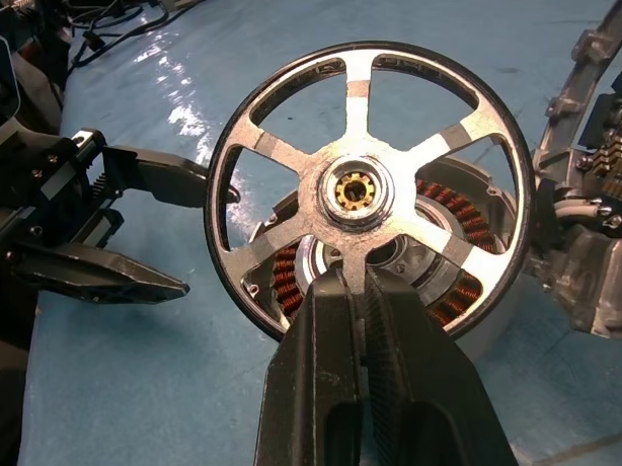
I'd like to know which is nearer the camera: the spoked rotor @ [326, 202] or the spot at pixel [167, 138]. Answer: The spoked rotor @ [326, 202] sits closer.
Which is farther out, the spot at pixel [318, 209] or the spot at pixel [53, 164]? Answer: That would be the spot at pixel [53, 164].
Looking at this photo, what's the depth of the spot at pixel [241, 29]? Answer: 50.2 cm, roughly.
